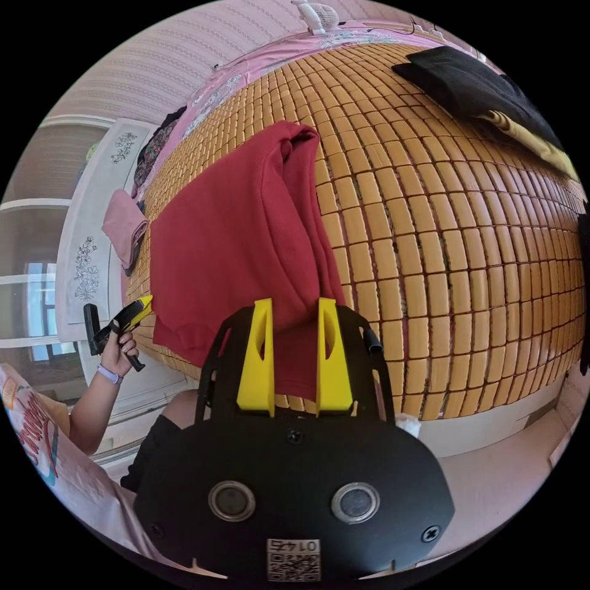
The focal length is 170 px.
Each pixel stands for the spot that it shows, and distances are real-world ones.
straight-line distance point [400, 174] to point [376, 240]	7.9 centimeters
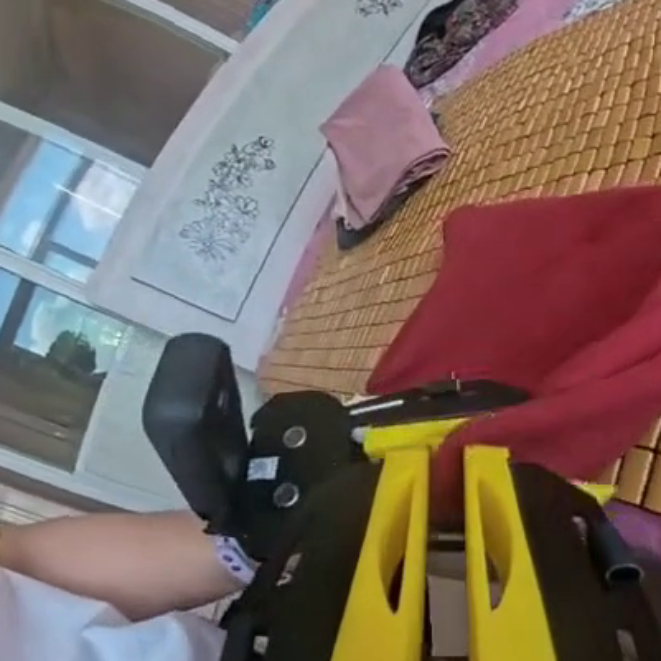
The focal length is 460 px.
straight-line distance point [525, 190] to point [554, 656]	57.2 centimeters
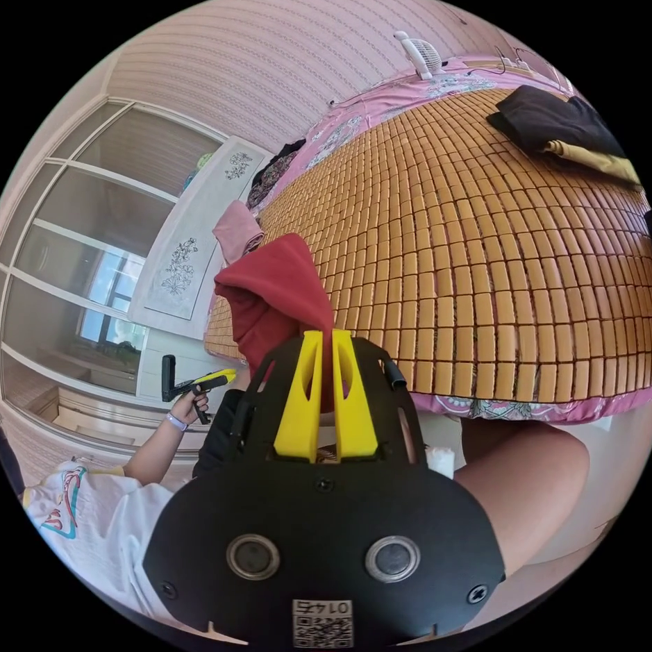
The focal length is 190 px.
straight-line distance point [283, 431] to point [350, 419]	2.5 centimeters
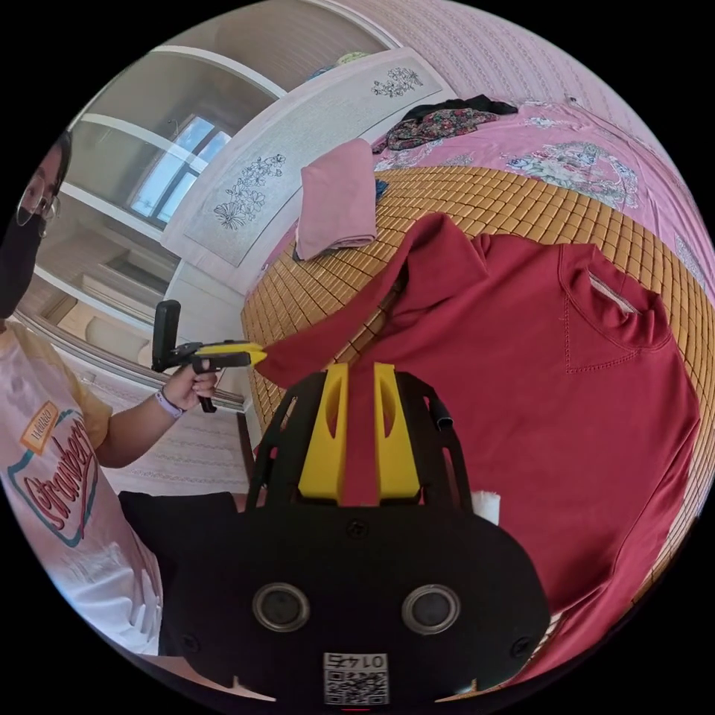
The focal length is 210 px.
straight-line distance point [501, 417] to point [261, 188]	108.9 centimeters
